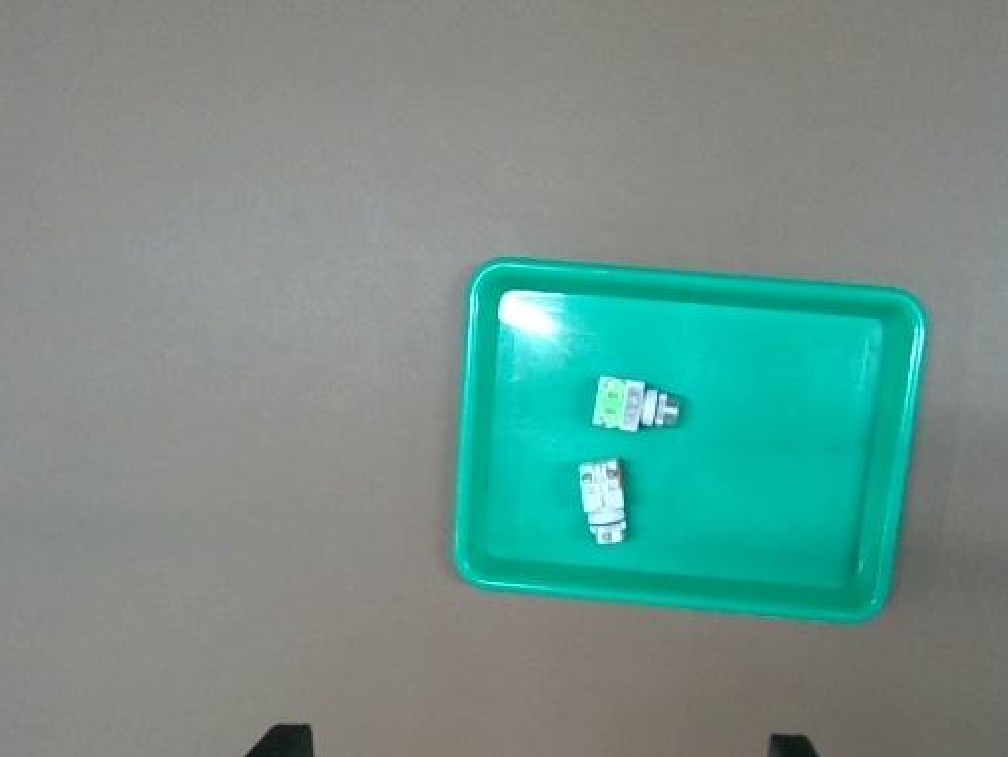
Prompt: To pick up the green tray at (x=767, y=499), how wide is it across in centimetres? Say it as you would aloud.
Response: thirty-four centimetres

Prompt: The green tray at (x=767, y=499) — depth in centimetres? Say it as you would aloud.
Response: sixty-one centimetres

